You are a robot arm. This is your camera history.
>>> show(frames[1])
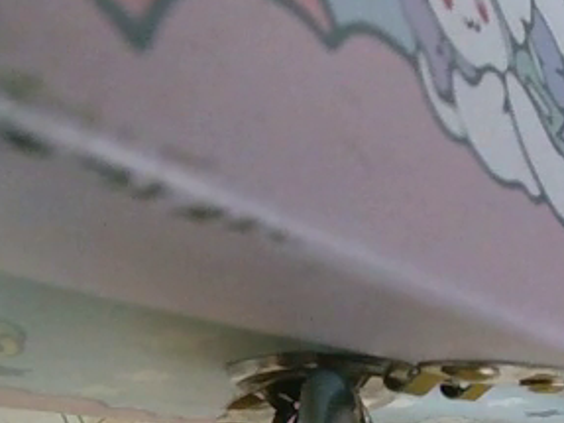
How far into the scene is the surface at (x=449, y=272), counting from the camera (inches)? ~2.4 inches
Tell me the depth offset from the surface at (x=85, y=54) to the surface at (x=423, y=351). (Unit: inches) ~1.3 inches
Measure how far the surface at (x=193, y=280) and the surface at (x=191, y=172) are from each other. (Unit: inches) ~0.6 inches
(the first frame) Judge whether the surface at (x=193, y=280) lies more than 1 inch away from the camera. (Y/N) Y
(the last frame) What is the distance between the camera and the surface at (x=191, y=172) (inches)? ~1.7 inches
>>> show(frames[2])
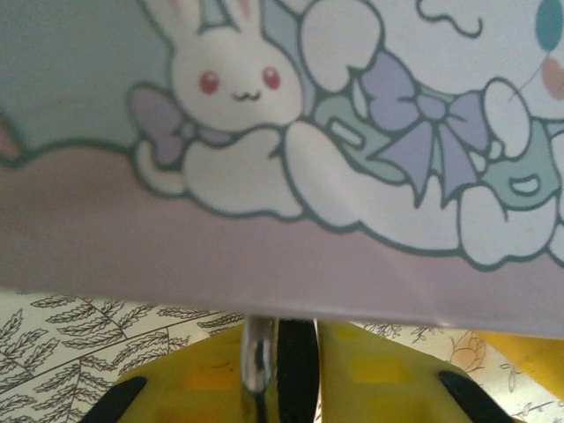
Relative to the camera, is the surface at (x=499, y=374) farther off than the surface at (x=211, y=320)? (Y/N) Y
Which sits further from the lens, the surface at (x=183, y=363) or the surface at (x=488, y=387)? the surface at (x=488, y=387)
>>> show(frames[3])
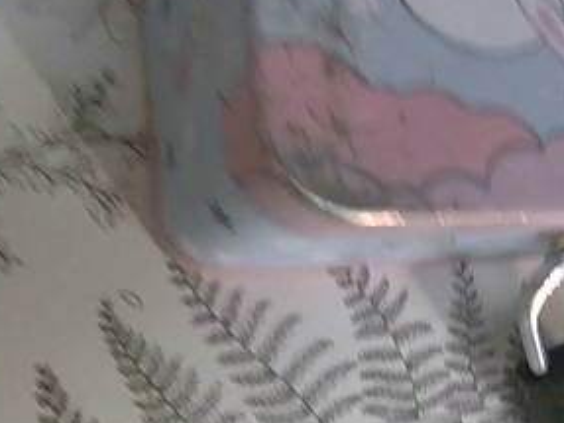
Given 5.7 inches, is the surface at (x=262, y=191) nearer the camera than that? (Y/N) Y
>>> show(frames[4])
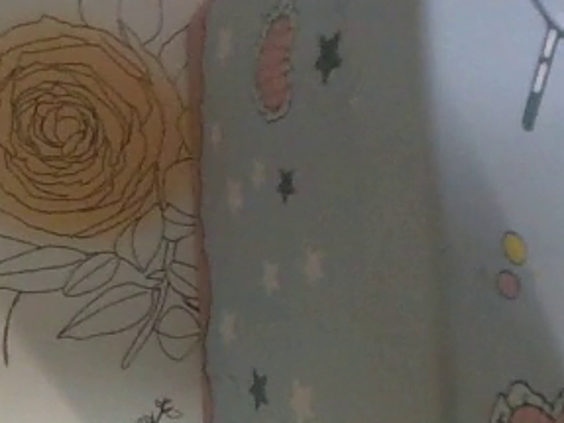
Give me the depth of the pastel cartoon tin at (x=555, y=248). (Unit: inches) ~3.5 inches
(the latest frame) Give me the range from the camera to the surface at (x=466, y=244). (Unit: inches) ~3.2 inches
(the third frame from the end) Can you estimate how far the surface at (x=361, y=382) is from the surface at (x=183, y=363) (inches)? ~1.4 inches
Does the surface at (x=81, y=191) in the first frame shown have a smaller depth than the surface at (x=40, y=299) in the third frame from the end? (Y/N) Y
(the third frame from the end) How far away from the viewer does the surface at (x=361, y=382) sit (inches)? ~2.4 inches
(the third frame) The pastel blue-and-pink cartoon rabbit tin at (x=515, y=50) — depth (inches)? ~4.8 inches
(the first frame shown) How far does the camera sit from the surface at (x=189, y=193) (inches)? ~1.7 inches
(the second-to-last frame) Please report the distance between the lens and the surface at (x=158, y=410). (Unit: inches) ~6.4 inches
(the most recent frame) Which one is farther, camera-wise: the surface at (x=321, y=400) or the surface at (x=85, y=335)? the surface at (x=85, y=335)
